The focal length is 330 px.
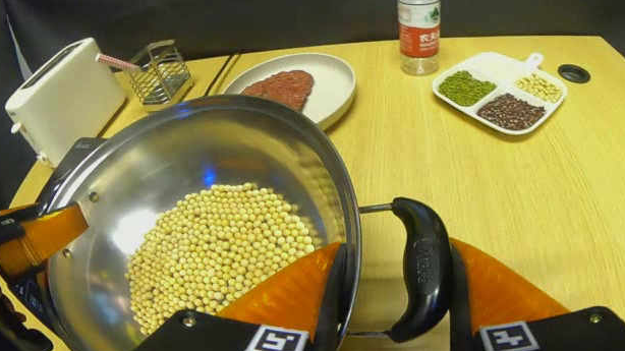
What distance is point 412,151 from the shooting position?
35.4cm

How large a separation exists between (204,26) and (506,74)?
1.862 ft

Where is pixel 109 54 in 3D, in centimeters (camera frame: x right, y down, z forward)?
(-54.1, -29.8, 66.3)

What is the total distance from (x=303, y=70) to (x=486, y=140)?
1.021 ft

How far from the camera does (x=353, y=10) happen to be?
0.50 metres

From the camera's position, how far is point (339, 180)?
159mm

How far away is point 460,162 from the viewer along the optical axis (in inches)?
12.75

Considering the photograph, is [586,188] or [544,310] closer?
[544,310]

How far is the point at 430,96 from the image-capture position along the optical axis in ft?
1.33

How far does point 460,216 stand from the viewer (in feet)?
0.93

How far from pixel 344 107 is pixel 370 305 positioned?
0.882 ft

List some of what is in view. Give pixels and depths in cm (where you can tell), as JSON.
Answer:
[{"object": "pot", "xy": [180, 165], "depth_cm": 26.7}, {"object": "water bottle", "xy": [418, 7]}, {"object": "divided bean tray", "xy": [501, 94], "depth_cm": 35.4}, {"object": "wooden table", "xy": [608, 216], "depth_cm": 21.8}]

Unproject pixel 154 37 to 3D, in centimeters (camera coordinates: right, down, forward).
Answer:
(-37.6, -31.7, 61.2)

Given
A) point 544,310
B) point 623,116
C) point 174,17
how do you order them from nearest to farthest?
1. point 544,310
2. point 623,116
3. point 174,17

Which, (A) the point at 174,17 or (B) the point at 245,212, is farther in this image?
(A) the point at 174,17

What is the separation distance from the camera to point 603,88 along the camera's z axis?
315 mm

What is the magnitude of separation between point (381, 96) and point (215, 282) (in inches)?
13.70

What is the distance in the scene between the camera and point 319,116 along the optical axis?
1.389 feet
